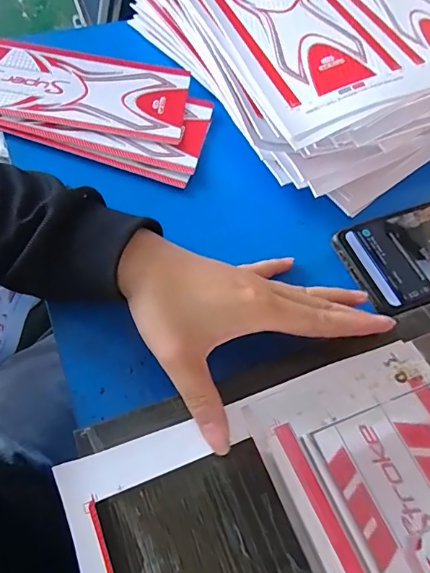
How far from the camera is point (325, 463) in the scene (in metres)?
0.278

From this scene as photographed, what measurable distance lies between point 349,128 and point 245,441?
0.245 meters

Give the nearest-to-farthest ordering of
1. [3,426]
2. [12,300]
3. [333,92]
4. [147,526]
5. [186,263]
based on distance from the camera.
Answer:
[147,526], [186,263], [333,92], [3,426], [12,300]

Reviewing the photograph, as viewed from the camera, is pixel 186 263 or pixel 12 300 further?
pixel 12 300

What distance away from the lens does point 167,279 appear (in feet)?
0.885

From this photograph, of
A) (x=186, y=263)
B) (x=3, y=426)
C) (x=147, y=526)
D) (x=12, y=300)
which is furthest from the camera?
(x=12, y=300)

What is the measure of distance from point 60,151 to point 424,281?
0.319m

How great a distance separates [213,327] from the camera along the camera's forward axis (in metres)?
0.265

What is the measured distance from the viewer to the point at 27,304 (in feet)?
2.080

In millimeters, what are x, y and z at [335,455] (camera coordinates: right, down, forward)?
(66, 96, 280)

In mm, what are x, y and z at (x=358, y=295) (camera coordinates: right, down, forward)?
(97, 4, 333)

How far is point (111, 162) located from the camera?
14.48 inches

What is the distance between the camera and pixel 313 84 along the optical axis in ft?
1.172

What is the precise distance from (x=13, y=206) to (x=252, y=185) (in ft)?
0.665

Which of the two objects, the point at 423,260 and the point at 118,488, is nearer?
the point at 118,488

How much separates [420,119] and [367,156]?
4.7 centimetres

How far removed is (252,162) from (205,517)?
0.274 m

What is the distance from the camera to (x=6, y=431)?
0.515m

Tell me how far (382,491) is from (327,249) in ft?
0.571

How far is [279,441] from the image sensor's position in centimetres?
27.9

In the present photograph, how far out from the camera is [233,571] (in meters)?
0.250

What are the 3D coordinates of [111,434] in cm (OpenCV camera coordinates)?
(-6.4, 8.7, 26.3)

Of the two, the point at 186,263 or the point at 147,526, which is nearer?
the point at 147,526
